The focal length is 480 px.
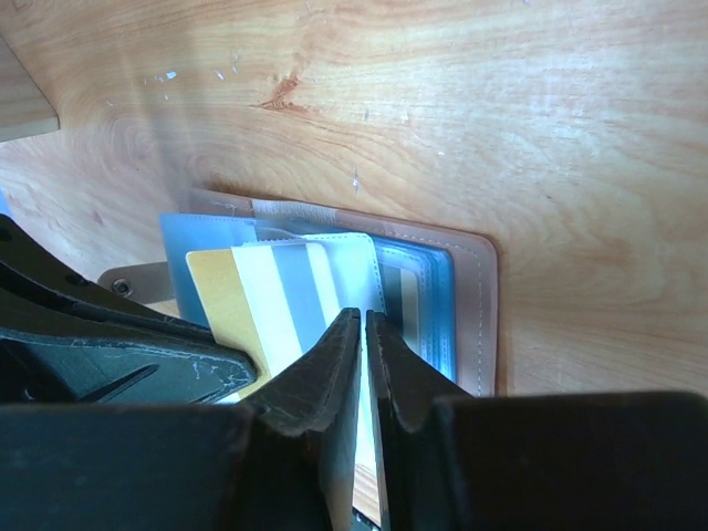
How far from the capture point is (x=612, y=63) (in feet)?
0.284

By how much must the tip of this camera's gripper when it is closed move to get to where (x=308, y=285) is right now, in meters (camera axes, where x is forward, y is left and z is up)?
(0.013, 0.015, 0.010)

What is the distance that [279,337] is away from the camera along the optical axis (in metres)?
0.172

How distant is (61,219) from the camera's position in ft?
1.439

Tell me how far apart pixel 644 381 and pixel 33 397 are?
20.2cm

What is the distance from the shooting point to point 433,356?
0.147m

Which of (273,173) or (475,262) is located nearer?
(475,262)

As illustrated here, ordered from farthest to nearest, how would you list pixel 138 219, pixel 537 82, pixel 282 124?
pixel 138 219, pixel 282 124, pixel 537 82

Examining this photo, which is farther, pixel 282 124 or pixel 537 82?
pixel 282 124

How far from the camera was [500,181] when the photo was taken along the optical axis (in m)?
0.113

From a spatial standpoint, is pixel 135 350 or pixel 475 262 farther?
pixel 135 350

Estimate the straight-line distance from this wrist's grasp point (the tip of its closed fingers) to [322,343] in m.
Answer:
0.040

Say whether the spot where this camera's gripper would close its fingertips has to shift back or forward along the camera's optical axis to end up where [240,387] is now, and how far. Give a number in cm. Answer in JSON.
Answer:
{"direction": "forward", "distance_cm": 3.3}

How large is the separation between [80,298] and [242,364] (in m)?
0.068

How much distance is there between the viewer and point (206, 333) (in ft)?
0.604

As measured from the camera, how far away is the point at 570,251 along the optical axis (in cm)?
10.7

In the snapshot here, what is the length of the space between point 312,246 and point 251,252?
0.021 metres

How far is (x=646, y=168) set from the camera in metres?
0.089

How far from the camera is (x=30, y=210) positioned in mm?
526

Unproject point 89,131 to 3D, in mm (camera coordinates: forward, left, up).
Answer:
(299, 165, 84)

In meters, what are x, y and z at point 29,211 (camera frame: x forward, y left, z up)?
(0.526, 0.354, 0.059)

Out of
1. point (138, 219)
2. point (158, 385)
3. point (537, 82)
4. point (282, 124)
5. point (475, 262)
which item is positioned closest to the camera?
point (537, 82)

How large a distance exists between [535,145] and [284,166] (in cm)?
9.4

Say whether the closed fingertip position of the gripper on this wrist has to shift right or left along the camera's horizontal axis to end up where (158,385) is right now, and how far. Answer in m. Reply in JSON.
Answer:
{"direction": "left", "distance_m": 0.074}

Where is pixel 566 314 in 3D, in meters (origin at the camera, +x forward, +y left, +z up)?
(0.114, -0.052, -0.012)

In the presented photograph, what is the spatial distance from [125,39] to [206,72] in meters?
0.066

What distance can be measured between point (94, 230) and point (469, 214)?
0.343 meters
